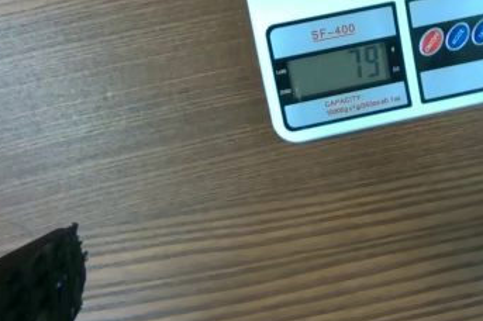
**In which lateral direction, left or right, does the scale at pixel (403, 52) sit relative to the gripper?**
right

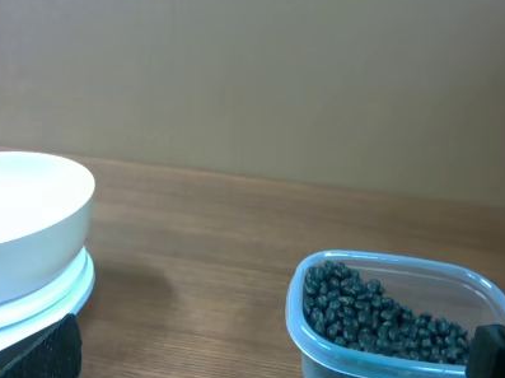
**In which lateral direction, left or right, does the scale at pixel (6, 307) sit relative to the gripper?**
left

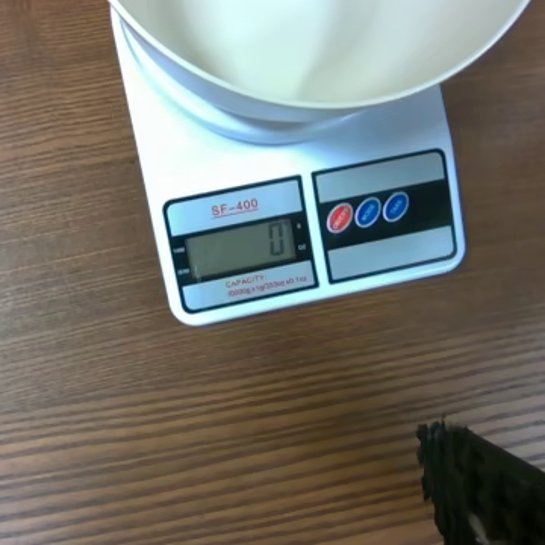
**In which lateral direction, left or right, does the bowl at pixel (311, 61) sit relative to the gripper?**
right

